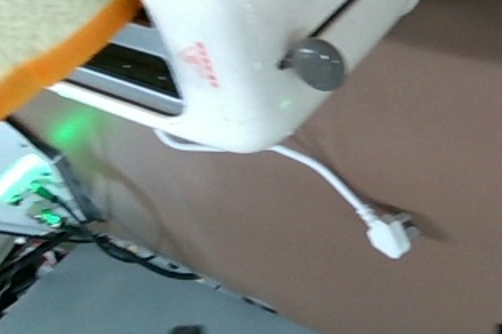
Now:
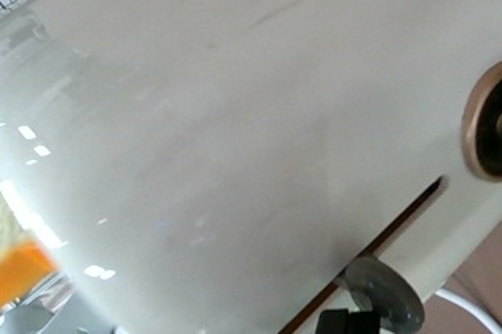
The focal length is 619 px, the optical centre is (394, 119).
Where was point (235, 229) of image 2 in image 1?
out of view
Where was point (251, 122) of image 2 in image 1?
out of view
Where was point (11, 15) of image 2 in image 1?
out of view
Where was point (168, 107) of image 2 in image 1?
out of view
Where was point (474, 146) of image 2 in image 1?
out of view
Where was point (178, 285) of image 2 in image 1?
out of view
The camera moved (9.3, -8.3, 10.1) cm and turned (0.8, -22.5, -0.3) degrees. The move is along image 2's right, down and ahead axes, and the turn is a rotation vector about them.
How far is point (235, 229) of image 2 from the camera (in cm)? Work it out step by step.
Match in image 1: out of view, so can't triangulate
Depth ≈ 14.7 cm
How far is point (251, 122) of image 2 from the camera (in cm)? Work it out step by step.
Match in image 1: out of view, so can't triangulate
Depth ≈ 15.2 cm
